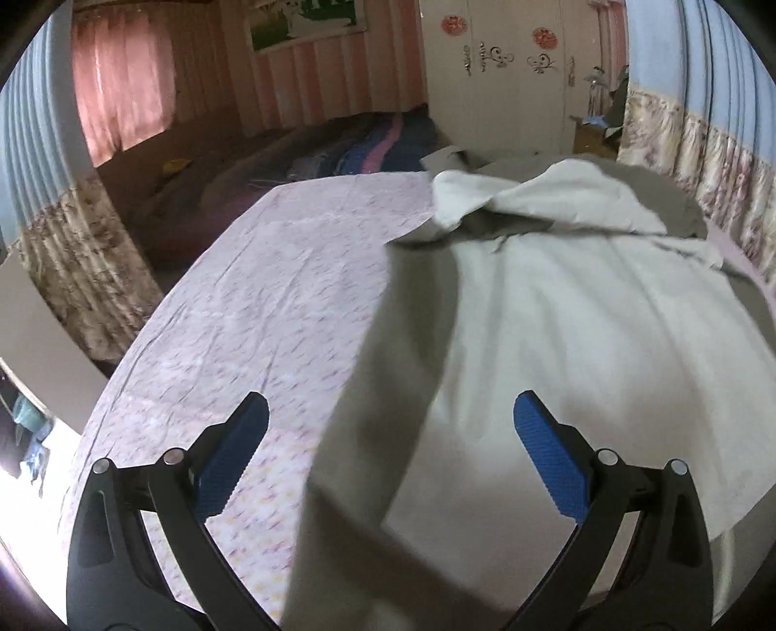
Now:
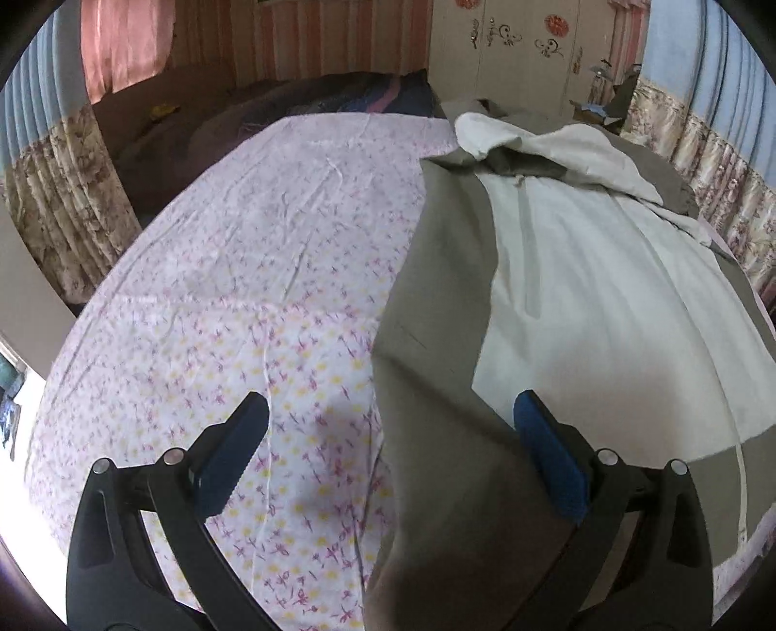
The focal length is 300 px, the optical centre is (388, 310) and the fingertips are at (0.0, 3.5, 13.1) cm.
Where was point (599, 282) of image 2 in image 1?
[572, 373]
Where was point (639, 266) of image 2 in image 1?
[633, 334]
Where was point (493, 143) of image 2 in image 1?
[465, 210]
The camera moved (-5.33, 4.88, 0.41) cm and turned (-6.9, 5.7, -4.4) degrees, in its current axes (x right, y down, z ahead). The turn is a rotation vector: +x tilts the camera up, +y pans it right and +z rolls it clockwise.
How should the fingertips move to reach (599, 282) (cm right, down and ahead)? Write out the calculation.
In image 1: (572, 373)
Lens distortion: too large to triangulate
Depth ≈ 18.0 cm
Right of the camera ≈ 15.5 cm
Down from the camera ≈ -2.1 cm
Offset = (right, down, depth) − fingertips = (15.5, -2.1, 18.0) − (0.0, 3.5, 13.1) = (15.5, -5.6, 4.9) cm
Would the fingertips close on that exact spot? no
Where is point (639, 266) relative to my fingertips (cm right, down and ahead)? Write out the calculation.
In image 1: (633, 334)
Lens distortion: too large to triangulate
Depth ≈ 19.4 cm
Right of the camera ≈ 22.3 cm
Down from the camera ≈ -4.0 cm
Offset = (right, down, depth) − fingertips = (22.3, -4.0, 19.4) − (0.0, 3.5, 13.1) = (22.3, -7.5, 6.3) cm
Would the fingertips close on that exact spot? no
